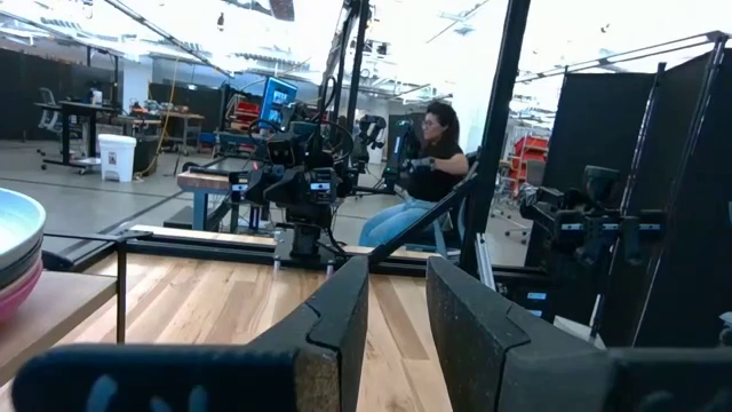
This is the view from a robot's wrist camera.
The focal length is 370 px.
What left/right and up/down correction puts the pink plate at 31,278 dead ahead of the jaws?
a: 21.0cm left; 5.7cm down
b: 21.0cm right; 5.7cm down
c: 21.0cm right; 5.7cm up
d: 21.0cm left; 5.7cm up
a
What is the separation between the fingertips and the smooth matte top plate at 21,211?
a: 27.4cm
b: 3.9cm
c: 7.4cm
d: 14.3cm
a
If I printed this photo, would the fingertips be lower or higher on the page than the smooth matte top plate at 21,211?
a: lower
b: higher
a
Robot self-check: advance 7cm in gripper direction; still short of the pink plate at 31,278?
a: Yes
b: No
a
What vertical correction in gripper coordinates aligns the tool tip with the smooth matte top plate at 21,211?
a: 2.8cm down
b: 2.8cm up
a
